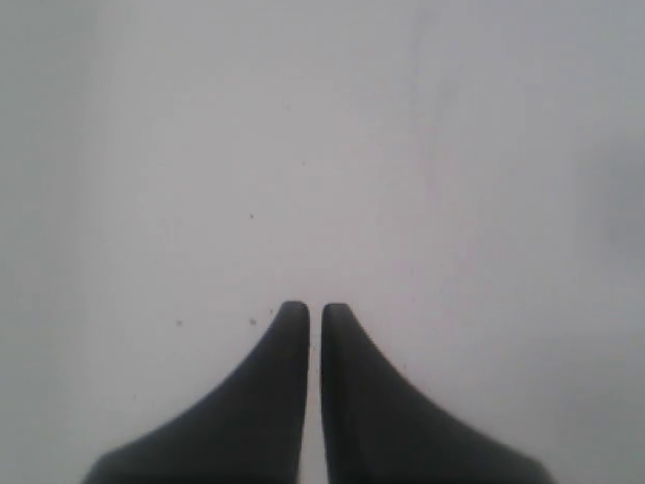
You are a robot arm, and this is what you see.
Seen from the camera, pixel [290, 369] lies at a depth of 85 mm.
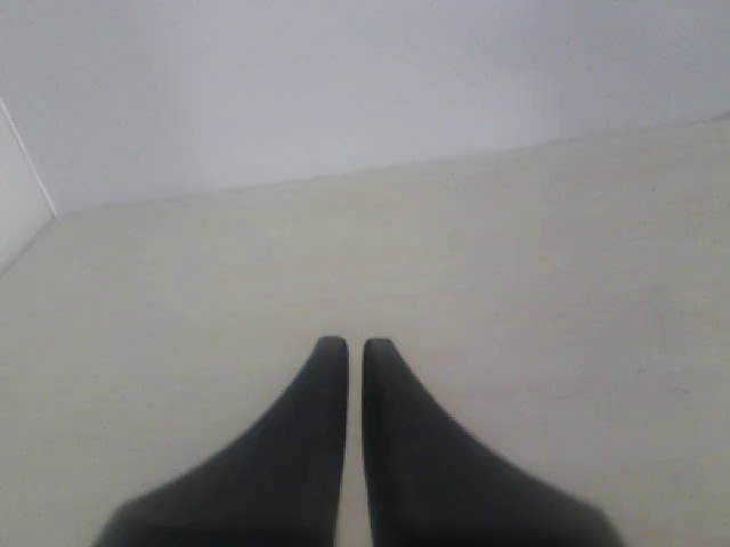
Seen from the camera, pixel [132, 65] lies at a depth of 636 mm.
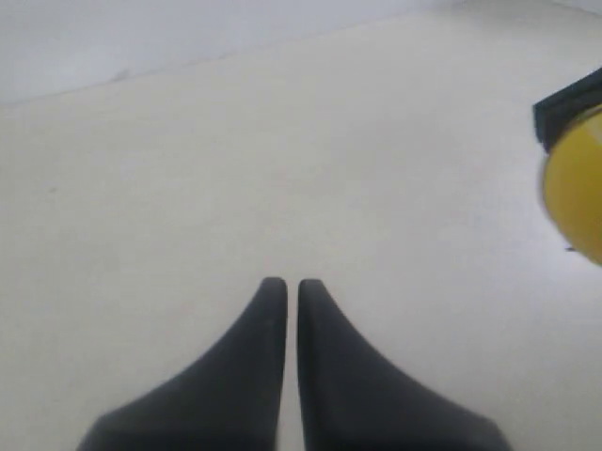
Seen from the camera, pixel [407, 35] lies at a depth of 677 mm.
